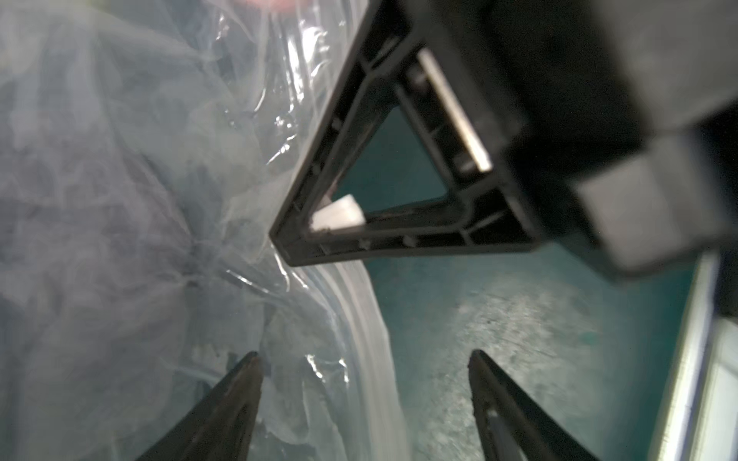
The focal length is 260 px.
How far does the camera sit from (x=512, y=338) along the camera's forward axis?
195 mm

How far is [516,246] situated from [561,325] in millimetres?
177

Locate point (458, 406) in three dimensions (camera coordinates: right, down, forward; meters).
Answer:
(0.066, 0.121, 0.185)

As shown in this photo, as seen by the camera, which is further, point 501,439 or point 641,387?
point 641,387

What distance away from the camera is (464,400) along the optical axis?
0.186m

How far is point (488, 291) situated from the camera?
0.672ft

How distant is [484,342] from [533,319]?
4.2cm

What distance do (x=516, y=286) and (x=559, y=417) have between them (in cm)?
8.6

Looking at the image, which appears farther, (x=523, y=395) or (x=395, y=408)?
(x=395, y=408)

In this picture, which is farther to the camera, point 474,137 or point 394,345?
point 394,345

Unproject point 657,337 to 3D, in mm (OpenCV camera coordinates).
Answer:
(215, 77, 190)

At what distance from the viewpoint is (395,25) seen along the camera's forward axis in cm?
6.0

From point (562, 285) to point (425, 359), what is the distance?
4.76 inches

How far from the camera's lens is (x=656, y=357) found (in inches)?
7.36

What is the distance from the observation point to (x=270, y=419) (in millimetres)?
186

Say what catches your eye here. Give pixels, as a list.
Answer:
- zip strip (367,319)

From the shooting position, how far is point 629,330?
19.2 centimetres

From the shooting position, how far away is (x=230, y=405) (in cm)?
7.3
